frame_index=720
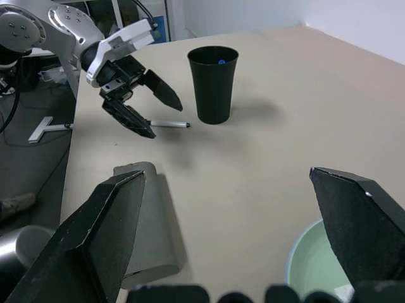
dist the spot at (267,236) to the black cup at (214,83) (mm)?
In the real scene, the spot at (267,236) and the black cup at (214,83) are separated by 230mm, point to point.
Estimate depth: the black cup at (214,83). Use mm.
From where the picture was taken, the black cup at (214,83) is about 377mm away.
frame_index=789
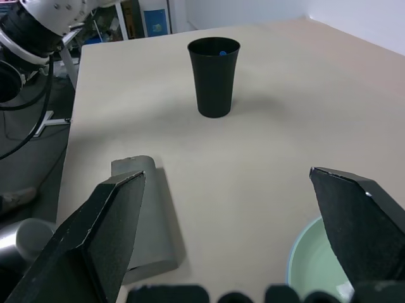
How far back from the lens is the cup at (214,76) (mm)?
The distance between the lens and the cup at (214,76) is 370mm.
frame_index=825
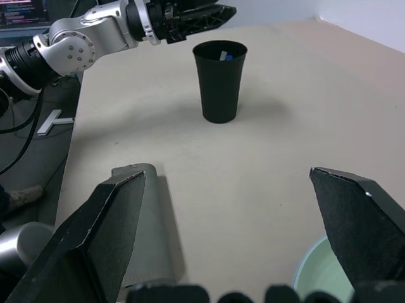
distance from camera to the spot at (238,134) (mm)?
Relative to the camera, the spot at (238,134) sits at a depth of 383mm.
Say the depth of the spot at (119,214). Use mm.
In this image, the depth of the spot at (119,214) is roughly 75mm.
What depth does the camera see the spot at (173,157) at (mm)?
From the viewpoint of this photo, the spot at (173,157) is 351mm away.
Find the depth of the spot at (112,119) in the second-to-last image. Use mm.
The camera sees the spot at (112,119) in the second-to-last image at a depth of 432mm.
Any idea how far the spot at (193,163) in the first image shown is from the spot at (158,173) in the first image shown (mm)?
The spot at (193,163) in the first image shown and the spot at (158,173) in the first image shown are 50mm apart.
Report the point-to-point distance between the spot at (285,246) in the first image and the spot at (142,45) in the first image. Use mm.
Straight-line distance, the spot at (285,246) in the first image to the spot at (142,45) in the first image: 283mm.
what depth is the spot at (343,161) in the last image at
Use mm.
The spot at (343,161) in the last image sits 334mm from the camera.
